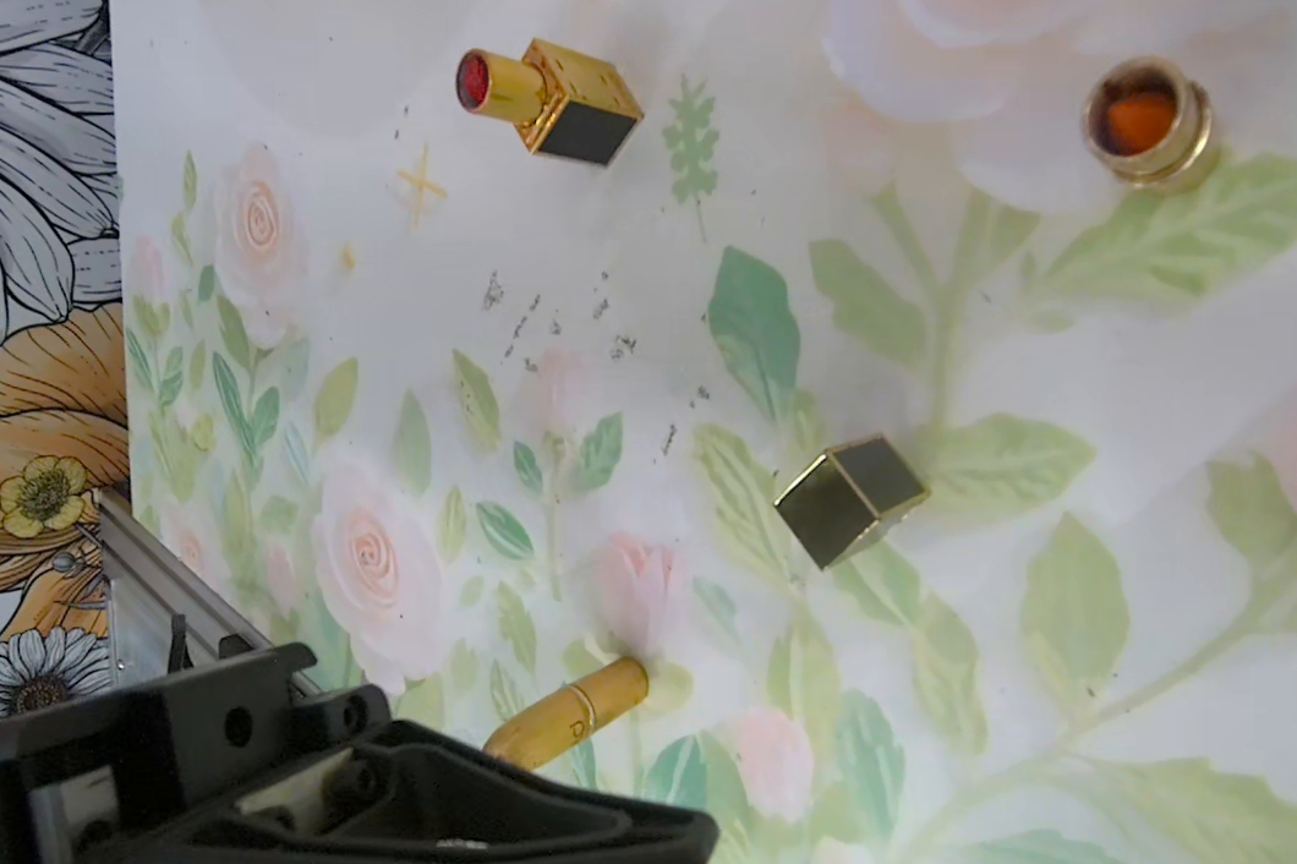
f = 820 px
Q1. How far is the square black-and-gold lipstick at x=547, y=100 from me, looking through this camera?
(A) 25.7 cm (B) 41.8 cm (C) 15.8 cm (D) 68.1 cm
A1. A

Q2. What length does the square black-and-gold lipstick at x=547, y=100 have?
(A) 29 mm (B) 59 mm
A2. B

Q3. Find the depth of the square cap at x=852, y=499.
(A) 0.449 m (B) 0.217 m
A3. B

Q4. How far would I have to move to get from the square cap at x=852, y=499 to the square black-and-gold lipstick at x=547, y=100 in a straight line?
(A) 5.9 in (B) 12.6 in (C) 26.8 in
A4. A

